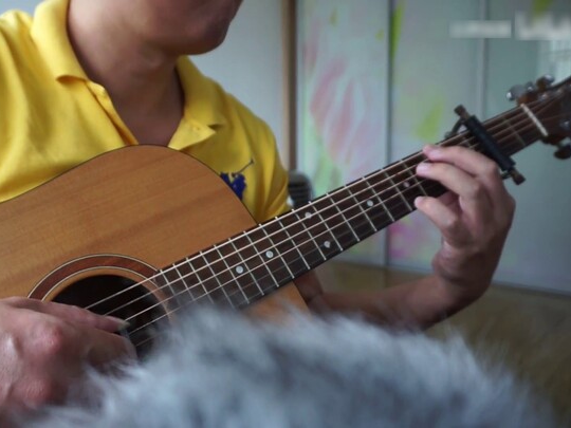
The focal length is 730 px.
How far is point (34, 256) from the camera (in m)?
0.694
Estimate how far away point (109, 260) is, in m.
0.719
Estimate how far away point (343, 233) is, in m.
0.792
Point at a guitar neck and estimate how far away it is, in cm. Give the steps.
Location: (324, 226)
Edges: (175, 299), (536, 118)
Size in the image = sqrt((536 - 175)**2 + (299 - 118)**2) = 404 px
Real size ~ 43.0 cm
Depth = focal length * real size / size in the image = 730 * 43.0 / 404 = 77.7 cm
